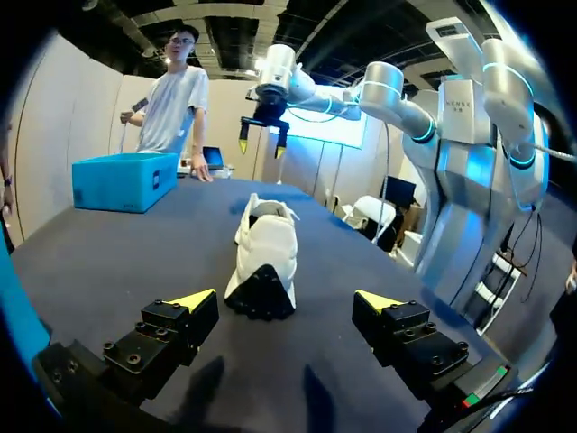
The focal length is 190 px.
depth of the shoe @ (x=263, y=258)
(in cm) 19.0 cm
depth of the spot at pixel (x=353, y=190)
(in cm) 252.9 cm
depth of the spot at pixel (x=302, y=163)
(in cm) 230.7 cm
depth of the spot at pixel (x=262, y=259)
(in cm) 19.1 cm
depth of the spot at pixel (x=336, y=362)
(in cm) 16.2 cm
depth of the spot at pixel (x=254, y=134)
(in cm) 213.6 cm
